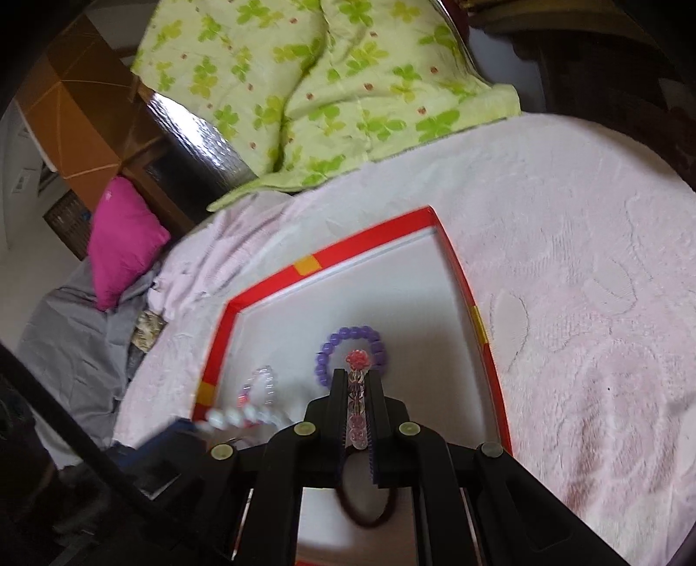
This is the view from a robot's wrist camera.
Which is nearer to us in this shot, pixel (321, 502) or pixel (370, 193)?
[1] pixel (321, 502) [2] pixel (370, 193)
[1] pixel (321, 502)

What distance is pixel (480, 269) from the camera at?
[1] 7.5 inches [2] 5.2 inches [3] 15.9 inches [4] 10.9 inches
[1] 7.5 inches

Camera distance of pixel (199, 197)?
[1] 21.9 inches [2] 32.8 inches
[2] 32.8 inches

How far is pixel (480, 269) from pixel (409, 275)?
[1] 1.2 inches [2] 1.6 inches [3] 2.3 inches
[3] 2.3 inches

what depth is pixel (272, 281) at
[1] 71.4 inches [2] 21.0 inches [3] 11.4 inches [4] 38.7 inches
[3] 11.4 inches

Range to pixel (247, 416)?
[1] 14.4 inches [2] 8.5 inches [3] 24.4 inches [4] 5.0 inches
[4] 5.0 inches

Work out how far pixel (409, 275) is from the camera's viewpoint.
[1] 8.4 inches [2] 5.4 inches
[1] 8.4 inches

